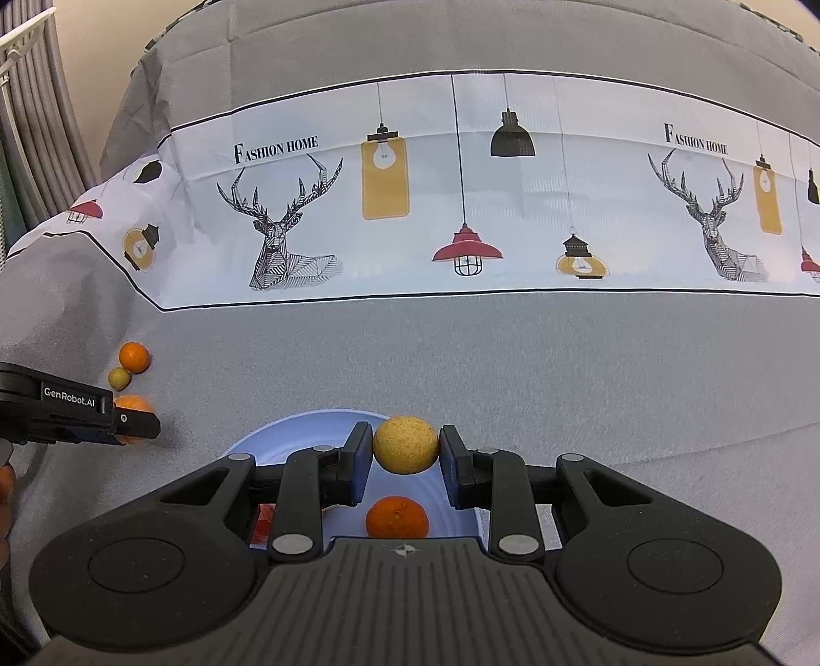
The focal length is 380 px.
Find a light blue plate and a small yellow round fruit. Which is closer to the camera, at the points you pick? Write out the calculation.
Light blue plate: pixel (286, 435), depth ≈ 27.2 cm
Small yellow round fruit: pixel (405, 442), depth ≈ 13.0 cm
Comparison: 13.0 < 27.2
Closer: small yellow round fruit
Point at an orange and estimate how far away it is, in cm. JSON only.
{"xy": [394, 516], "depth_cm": 20.8}
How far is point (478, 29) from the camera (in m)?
0.376
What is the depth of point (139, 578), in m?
0.040
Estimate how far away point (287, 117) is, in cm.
45.2
